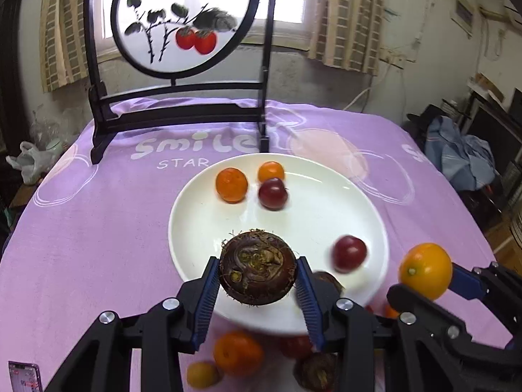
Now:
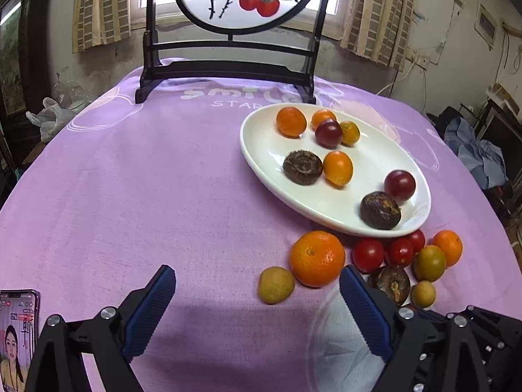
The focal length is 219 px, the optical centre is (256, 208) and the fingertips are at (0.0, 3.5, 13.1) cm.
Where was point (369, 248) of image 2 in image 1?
[294, 342]
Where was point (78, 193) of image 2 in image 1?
[49, 280]
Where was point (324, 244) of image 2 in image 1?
[240, 348]
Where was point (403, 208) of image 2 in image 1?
[351, 279]
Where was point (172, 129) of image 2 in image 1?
[118, 203]
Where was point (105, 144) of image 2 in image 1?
[64, 225]
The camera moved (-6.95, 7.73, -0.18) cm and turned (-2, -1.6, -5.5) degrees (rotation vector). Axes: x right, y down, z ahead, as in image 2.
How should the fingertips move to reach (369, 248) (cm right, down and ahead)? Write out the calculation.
Match in image 1: (294, 342)
Lens distortion: too large to triangulate
Depth ≈ 16.6 cm
Right of the camera ≈ 9.6 cm
Down from the camera ≈ 3.3 cm
From the fingertips = (right, down, depth) − fingertips = (9.6, 3.3, 16.6) − (0.0, 3.5, 13.1) = (9.6, -0.2, 3.5) cm
Is that point where the fingertips would close? no
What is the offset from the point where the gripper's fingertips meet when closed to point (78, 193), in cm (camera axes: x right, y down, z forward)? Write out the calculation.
Match in image 1: (49, 280)
Lens distortion: too large to triangulate
Depth ≈ 18.7 cm
Right of the camera ≈ -20.3 cm
Down from the camera ≈ -1.7 cm
From the fingertips = (right, down, depth) − fingertips = (-20.3, -1.7, 18.7) − (0.0, 3.5, 13.1) = (-20.3, -5.2, 5.6) cm
Is that point where the fingertips would close? no
